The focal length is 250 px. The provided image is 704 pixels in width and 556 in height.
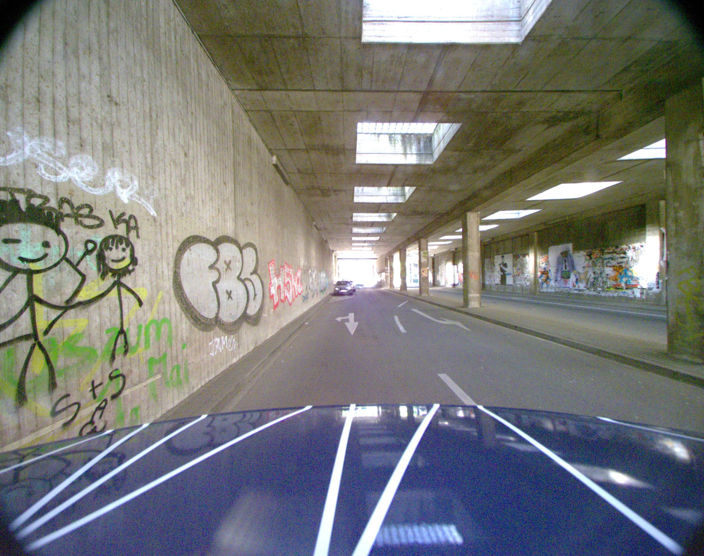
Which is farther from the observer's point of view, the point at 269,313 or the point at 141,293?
the point at 269,313

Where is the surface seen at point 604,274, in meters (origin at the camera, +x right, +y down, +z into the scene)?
(13.22, -0.34, 13.00)

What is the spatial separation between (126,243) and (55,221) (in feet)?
1.91

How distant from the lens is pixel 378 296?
20693 mm

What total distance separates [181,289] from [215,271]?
83 centimetres

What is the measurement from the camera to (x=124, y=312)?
92.4 inches

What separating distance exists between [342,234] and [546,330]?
14.2 meters

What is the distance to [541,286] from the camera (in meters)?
17.5

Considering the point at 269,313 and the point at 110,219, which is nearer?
the point at 110,219

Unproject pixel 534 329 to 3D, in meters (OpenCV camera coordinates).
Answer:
(4.93, 1.32, 6.73)

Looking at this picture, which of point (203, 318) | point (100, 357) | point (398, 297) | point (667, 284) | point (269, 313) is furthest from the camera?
point (398, 297)

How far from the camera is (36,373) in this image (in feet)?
5.45

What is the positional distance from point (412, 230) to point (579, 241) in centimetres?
956

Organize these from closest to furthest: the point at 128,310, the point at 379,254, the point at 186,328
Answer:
the point at 128,310, the point at 186,328, the point at 379,254

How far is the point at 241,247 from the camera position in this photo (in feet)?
15.7

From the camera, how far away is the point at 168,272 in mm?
2896

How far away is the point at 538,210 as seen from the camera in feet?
41.8

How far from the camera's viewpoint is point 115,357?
7.33ft

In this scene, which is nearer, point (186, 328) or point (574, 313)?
point (186, 328)

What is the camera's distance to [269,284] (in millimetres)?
6437

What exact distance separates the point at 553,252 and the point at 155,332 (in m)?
20.6

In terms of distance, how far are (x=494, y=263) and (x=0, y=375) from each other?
2656 cm

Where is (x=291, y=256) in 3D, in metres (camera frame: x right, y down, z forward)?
(-2.25, -0.86, 8.98)
